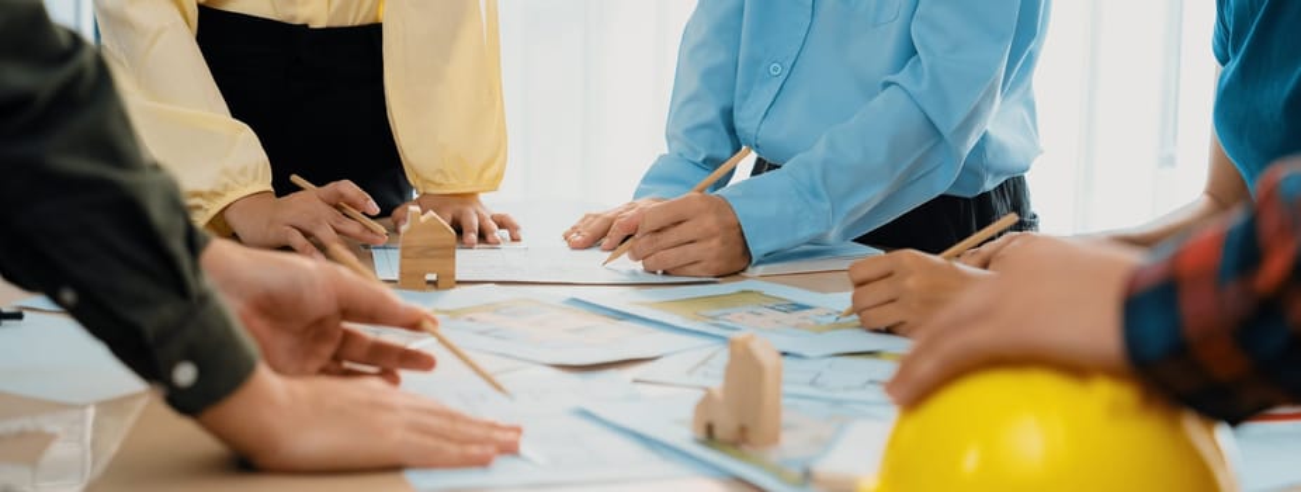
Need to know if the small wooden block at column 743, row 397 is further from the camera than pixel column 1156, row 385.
yes
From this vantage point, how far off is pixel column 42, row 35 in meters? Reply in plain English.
Somewhere near 1.058 metres.
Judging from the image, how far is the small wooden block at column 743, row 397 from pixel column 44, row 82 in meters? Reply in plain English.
Approximately 0.455 metres.
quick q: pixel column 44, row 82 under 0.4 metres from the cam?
no
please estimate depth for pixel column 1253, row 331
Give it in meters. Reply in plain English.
0.949 metres.
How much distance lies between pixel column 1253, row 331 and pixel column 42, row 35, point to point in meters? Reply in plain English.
About 0.689 metres.
